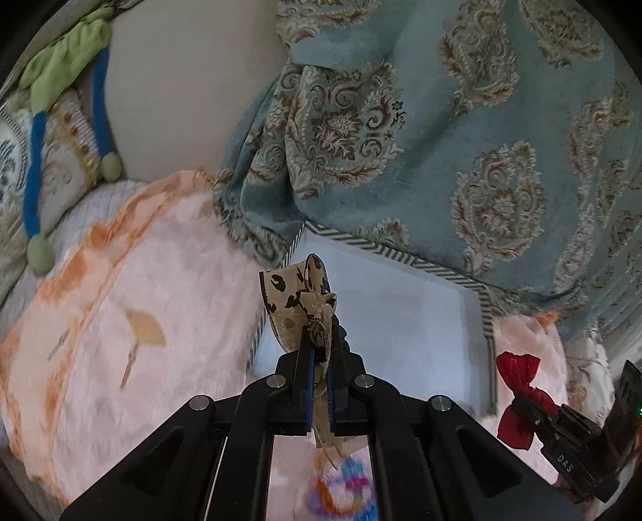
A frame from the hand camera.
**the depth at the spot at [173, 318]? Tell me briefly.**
It's about 10.2 inches away.

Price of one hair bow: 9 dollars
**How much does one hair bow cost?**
9 dollars

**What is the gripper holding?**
A leopard-print bow

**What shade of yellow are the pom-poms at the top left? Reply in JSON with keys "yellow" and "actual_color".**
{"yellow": false, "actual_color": "green"}

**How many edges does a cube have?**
12 edges

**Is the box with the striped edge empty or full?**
The box looks empty.

